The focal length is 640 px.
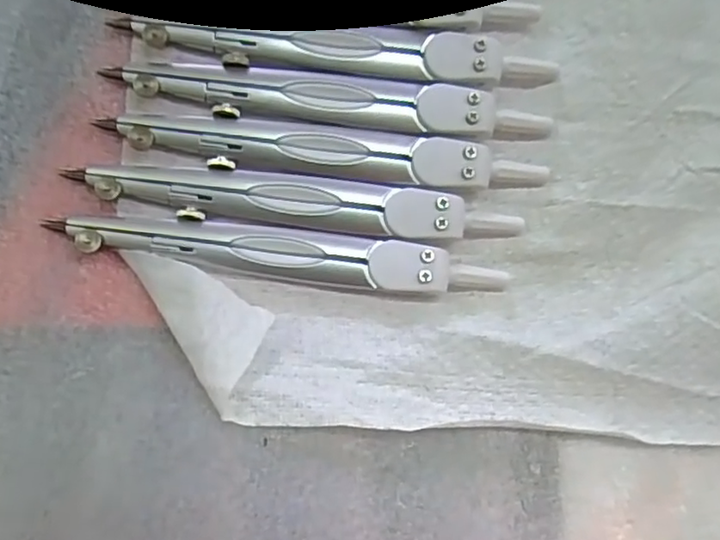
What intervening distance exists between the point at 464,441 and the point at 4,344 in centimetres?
12.8

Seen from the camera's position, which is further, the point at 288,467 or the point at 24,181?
the point at 24,181

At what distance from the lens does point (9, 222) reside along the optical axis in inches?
6.92

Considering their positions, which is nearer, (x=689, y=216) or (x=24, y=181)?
(x=24, y=181)

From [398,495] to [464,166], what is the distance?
3.70 inches

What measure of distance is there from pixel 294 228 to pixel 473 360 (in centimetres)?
6.4

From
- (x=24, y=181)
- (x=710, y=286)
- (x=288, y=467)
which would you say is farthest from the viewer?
(x=710, y=286)

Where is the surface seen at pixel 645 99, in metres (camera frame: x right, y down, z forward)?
(0.089, -0.053, 0.198)

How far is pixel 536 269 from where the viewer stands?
0.197 m

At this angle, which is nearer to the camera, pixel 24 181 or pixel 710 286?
pixel 24 181

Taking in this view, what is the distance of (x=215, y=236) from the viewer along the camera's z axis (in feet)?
0.592

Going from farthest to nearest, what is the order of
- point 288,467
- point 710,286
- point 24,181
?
1. point 710,286
2. point 24,181
3. point 288,467

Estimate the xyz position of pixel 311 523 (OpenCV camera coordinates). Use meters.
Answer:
(-0.011, 0.060, 0.151)

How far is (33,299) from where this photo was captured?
17.2 cm

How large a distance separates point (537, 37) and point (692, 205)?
7.4 cm

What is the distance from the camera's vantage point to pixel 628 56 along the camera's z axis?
0.644ft

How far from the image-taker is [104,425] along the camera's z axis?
15.9 cm

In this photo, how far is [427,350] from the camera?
0.592ft

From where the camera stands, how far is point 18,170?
0.178 m

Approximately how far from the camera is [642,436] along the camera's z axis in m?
0.192

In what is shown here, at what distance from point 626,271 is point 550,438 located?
58 mm

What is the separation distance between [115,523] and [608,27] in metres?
0.195

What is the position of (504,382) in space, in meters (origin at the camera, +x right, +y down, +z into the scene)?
(0.042, 0.033, 0.186)
